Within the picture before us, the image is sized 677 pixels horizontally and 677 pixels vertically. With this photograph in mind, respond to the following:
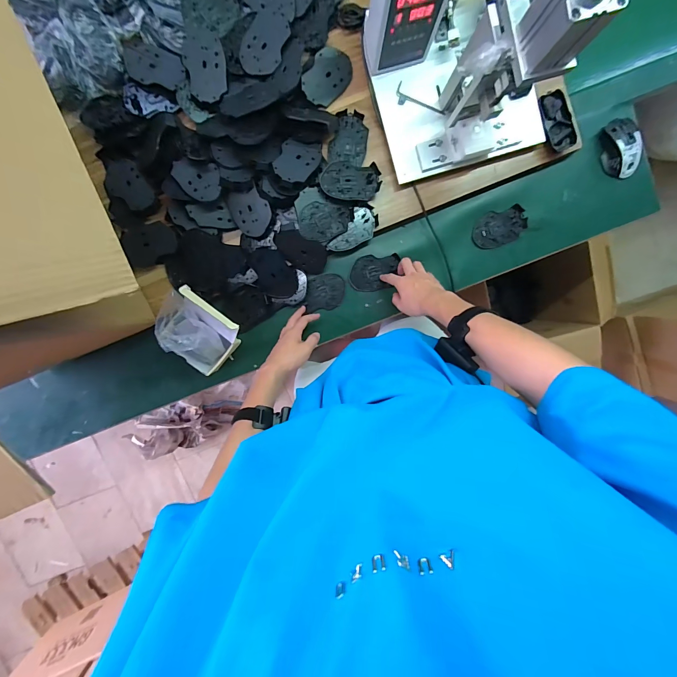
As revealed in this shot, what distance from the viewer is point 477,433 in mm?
296

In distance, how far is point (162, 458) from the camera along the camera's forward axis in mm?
1436

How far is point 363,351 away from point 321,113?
47.9 centimetres

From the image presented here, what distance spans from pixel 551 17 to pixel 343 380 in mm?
485

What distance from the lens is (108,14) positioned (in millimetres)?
596

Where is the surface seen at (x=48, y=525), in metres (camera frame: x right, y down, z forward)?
(-1.326, 0.853, 1.505)

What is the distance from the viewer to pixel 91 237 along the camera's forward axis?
36.6cm

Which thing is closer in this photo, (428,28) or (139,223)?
(428,28)

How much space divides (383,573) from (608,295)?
4.296 feet

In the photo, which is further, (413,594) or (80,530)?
(80,530)

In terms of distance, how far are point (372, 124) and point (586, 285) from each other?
90.8 centimetres

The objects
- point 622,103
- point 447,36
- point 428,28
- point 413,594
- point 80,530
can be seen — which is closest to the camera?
point 413,594

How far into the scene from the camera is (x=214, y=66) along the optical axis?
61.4 cm

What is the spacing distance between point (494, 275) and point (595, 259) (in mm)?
615

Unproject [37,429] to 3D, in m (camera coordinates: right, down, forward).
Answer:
(-0.694, 0.210, 0.760)

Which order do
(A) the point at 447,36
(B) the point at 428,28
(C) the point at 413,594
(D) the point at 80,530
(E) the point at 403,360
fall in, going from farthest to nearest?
(D) the point at 80,530, (A) the point at 447,36, (B) the point at 428,28, (E) the point at 403,360, (C) the point at 413,594

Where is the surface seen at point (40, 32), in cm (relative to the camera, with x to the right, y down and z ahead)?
(-54.4, -55.9, 60.1)

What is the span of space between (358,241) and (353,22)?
1.343 ft

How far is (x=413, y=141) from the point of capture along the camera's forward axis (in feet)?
2.12

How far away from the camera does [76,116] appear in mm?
643

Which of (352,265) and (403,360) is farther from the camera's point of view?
(352,265)

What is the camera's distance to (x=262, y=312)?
71.9 centimetres

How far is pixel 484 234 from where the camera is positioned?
710mm
